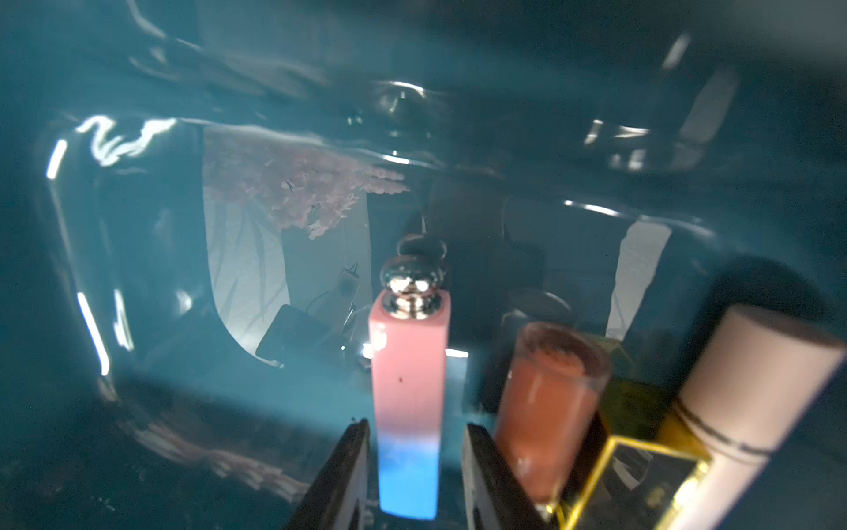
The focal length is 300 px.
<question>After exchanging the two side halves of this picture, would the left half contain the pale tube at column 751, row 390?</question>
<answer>yes</answer>
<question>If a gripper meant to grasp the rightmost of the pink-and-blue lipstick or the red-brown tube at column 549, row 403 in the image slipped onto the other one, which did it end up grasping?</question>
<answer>the pink-and-blue lipstick</answer>
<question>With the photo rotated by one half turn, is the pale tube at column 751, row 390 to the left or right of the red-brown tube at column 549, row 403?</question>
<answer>left</answer>
